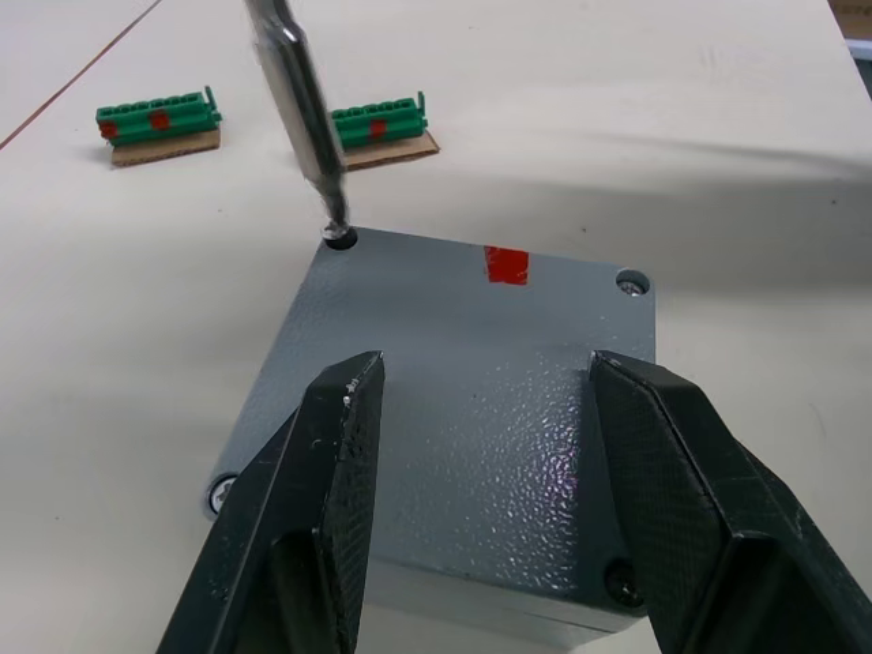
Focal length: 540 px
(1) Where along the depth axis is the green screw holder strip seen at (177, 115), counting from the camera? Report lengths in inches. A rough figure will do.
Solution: I'd say 9 inches.
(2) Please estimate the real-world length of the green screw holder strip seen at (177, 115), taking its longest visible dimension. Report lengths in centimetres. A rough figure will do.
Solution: 5 centimetres end to end.
